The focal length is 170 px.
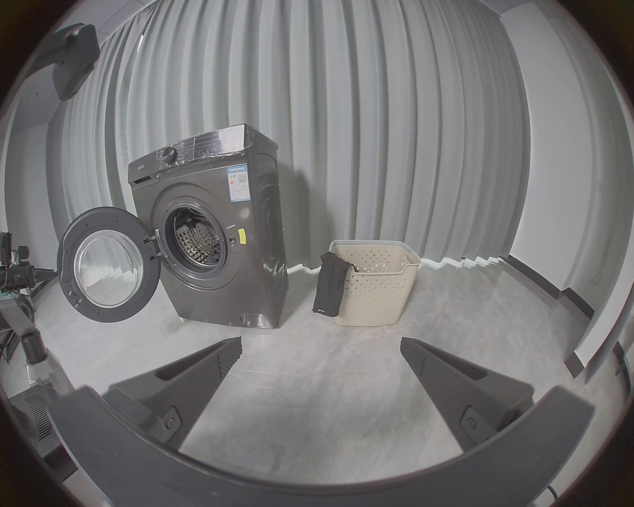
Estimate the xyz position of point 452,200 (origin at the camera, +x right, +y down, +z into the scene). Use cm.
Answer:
(100.7, -39.2, 103.6)

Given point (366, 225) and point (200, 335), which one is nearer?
point (200, 335)

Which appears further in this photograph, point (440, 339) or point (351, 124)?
point (351, 124)

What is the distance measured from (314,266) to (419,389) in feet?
3.246

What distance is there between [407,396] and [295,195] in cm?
121.0

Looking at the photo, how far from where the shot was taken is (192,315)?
762 mm

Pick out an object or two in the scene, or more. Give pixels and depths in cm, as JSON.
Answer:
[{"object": "curtain", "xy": [396, 132], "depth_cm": 88.5}]

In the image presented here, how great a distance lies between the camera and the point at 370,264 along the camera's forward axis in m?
0.897

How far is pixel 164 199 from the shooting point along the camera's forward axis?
0.513 m

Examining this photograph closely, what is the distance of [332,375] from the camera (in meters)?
0.570

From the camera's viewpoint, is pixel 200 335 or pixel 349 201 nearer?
pixel 200 335

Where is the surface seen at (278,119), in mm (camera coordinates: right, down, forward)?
(-228, -790, 843)

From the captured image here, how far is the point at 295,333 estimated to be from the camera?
766 millimetres

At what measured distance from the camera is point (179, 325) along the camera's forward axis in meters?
0.747

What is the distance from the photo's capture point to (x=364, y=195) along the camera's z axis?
107.2 cm

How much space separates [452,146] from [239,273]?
4.924ft

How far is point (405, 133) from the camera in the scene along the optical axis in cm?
86.6

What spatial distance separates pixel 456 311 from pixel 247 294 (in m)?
1.120
